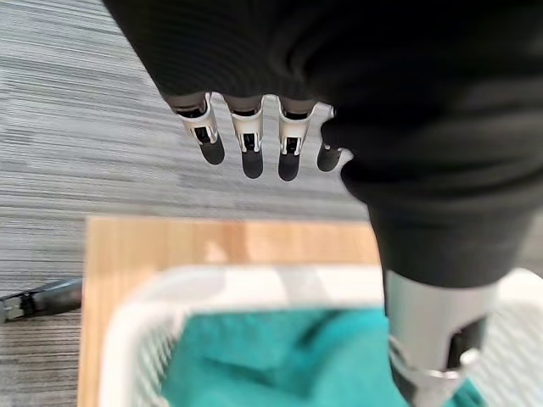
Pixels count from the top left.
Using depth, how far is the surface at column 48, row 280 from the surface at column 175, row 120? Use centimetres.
Approximately 45.1 cm.

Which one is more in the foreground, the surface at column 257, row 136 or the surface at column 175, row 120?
the surface at column 257, row 136

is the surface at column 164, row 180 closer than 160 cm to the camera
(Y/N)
Y

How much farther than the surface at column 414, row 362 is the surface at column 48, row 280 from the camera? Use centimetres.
Roughly 47.2 cm farther from the camera.

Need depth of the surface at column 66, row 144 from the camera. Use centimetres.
Maybe 59.9 cm.

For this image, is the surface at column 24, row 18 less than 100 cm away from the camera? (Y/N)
Y

